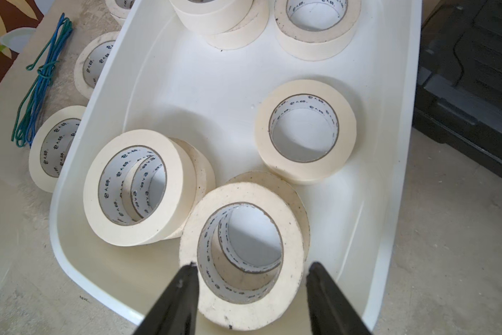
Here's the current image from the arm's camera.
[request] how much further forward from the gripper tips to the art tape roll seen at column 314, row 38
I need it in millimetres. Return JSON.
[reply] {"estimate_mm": 271}
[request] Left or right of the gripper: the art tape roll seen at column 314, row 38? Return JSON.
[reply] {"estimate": "right"}
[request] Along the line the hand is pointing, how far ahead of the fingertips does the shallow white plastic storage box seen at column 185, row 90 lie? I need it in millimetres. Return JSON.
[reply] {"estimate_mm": 297}
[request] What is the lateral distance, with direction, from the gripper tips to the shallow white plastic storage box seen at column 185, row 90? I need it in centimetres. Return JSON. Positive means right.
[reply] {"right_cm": -10.0}
